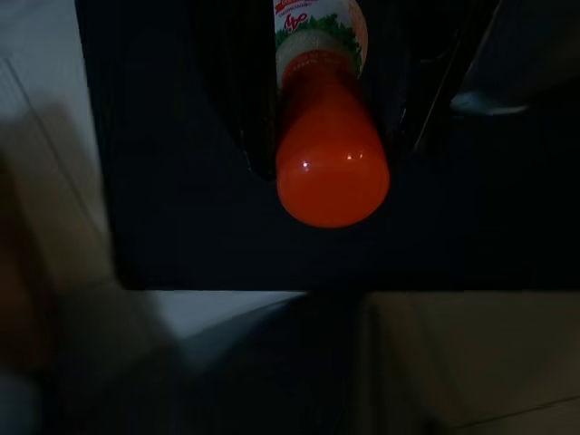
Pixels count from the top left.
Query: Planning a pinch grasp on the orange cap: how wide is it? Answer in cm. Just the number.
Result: 2.2
